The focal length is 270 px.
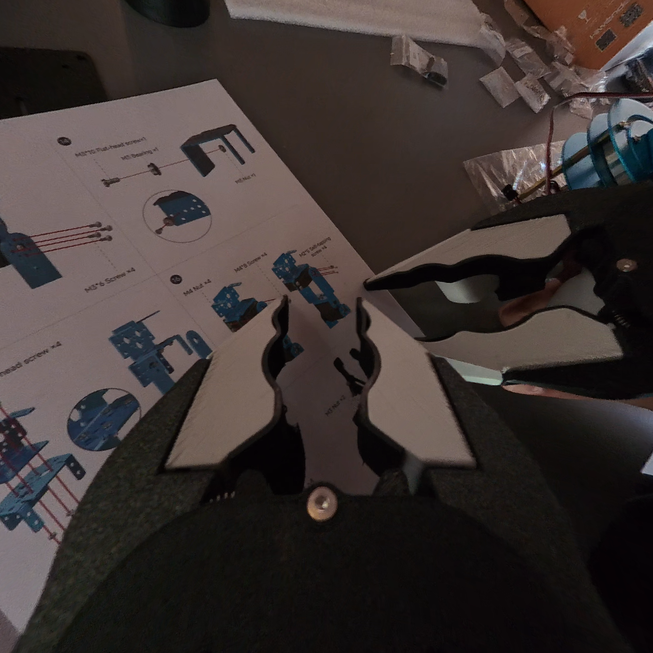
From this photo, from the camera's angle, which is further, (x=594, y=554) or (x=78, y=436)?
(x=594, y=554)

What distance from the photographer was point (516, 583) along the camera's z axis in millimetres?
42

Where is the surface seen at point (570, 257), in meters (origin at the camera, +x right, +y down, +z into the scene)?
(0.123, -0.035, 0.139)

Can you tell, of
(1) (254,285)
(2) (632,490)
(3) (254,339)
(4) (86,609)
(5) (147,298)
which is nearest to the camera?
(4) (86,609)

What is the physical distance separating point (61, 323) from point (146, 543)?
0.116m

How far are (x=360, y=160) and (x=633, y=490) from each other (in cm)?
31.8

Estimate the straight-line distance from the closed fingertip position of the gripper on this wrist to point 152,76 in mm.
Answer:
177

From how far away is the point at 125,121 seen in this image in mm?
154

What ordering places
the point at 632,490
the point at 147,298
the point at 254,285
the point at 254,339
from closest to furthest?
the point at 254,339 < the point at 147,298 < the point at 254,285 < the point at 632,490

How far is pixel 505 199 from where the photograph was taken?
0.811 ft

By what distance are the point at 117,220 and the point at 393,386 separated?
154 mm

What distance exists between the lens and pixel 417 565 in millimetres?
44

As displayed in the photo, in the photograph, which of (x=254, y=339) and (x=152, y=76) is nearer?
(x=254, y=339)

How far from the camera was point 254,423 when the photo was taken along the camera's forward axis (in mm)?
71

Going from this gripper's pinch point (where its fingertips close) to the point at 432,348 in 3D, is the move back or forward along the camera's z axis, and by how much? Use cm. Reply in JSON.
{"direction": "back", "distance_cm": 2.0}

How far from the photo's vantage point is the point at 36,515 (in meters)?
0.099

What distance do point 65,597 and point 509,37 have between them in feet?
1.858

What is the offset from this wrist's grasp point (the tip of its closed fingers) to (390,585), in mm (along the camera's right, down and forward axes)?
(10, 54, -111)

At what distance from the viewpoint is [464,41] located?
0.975ft

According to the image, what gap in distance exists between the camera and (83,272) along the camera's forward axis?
0.126 metres

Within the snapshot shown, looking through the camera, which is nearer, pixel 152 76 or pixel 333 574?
pixel 333 574

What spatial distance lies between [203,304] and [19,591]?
4.65 inches

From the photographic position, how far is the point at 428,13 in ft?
0.943

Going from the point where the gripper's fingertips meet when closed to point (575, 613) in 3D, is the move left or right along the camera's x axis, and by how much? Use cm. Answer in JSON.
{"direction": "right", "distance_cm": 3.8}

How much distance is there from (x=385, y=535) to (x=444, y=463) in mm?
23

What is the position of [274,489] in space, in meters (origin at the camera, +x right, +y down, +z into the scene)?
(-0.024, 0.076, 0.127)

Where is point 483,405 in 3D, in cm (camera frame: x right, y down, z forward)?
(4.4, 2.2, 7.6)
